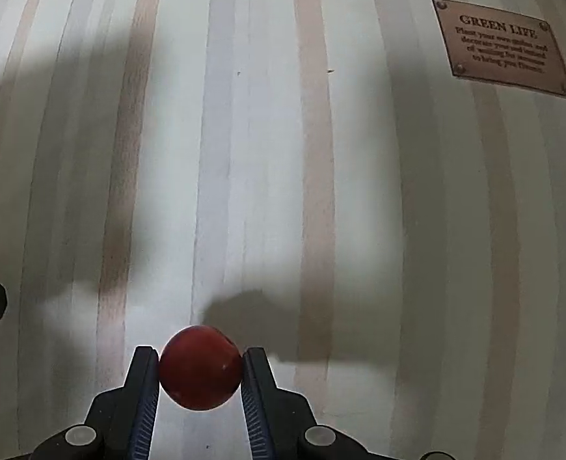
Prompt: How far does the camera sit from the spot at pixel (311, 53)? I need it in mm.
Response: 155mm

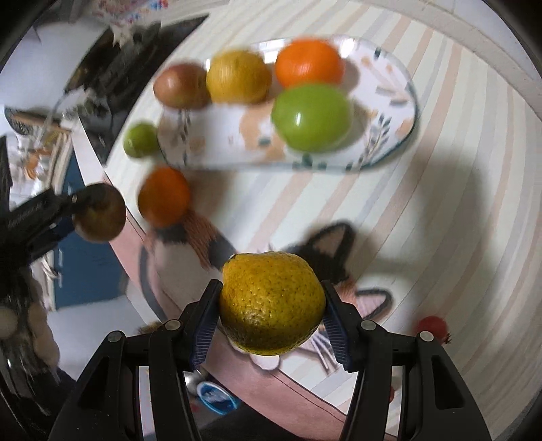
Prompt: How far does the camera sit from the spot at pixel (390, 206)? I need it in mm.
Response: 148mm

